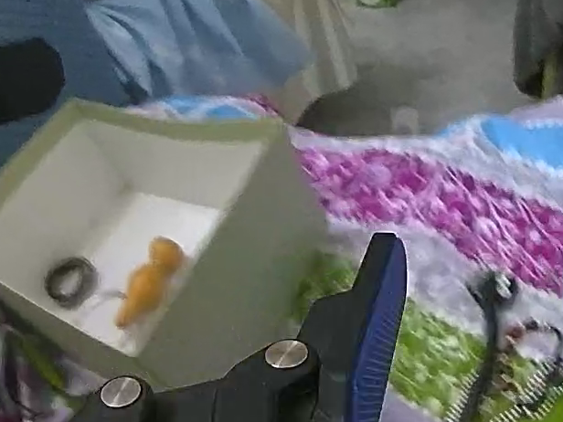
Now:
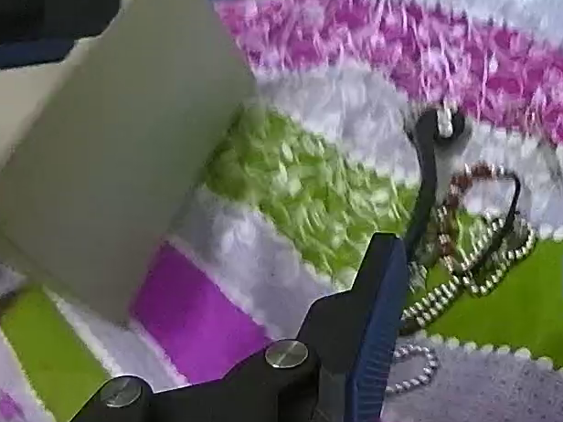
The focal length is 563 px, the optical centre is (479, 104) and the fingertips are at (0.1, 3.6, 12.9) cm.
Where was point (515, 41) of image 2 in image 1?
[555, 217]
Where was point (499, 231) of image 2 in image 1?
[547, 373]
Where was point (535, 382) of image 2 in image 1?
out of view
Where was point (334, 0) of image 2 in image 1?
[399, 165]
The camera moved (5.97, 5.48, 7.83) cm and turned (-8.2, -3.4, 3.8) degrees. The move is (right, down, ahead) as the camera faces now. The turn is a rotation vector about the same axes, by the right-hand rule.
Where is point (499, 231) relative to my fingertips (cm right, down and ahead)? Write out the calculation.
Same point in image 1: (547, 373)
Lens distortion: too large to triangulate
Depth ~ 24.1 cm
Right of the camera ~ 0.9 cm
Down from the camera ~ 5.6 cm
From the fingertips = (right, down, depth) - fingertips = (0.9, 5.6, 24.1) - (0.1, 3.6, 12.9) = (0.8, 2.0, 11.2) cm
Would closing now pinch that exact spot? no
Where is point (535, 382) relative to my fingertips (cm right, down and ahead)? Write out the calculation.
Same point in image 1: out of view, so can't triangulate
Depth ~ 17.7 cm
Right of the camera ~ 1.9 cm
Down from the camera ~ 9.6 cm
From the fingertips = (right, down, depth) - fingertips = (1.9, 9.6, 17.7) - (0.1, 3.6, 12.9) = (1.8, 6.0, 4.8) cm
Would closing now pinch that exact spot? no
